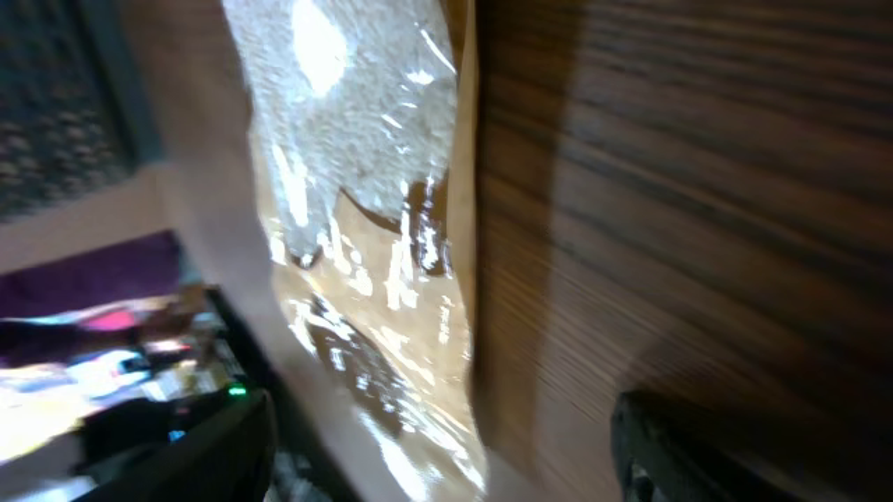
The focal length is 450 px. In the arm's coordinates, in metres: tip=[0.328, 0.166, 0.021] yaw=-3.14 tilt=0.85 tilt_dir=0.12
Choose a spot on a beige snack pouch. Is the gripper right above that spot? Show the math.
Beige snack pouch: at (360, 67)
Where the gripper would land: (544, 343)
Gap right in the picture ≈ -0.069 m
Gap up in the picture ≈ 0.059 m
Picture right, in the arm's axes = (cos(yaw), sin(yaw)) = (cos(-3.14), sin(-3.14)) = (-1.000, -0.002)
Picture up, in the arm's axes = (-sin(yaw), cos(yaw)) = (0.002, -1.000)
Move = gap right × picture right + gap up × picture up = -0.069 × (-1.000, -0.002) + 0.059 × (0.002, -1.000) = (0.069, -0.059) m
New position = tip + move = (0.328, 0.166) + (0.069, -0.059) = (0.397, 0.107) m
Length of the move = √(0.069² + (-0.059)²) = 0.091 m
Lined up (within 0.02 m)? 0.091 ≥ 0.02, so no
